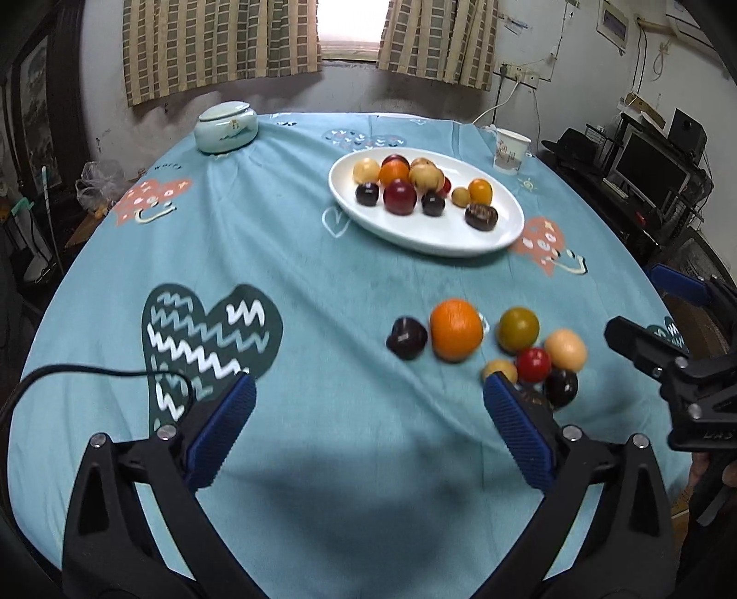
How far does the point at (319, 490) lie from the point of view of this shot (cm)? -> It's 14.3 centimeters away.
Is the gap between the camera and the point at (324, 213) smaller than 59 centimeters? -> Yes
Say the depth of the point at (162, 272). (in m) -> 0.241 meters or so.
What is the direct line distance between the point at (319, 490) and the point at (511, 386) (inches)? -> It's about 5.2 inches.
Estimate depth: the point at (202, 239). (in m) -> The depth is 0.279 meters.
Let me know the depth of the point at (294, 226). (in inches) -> It's roughly 12.1 inches from the lens.
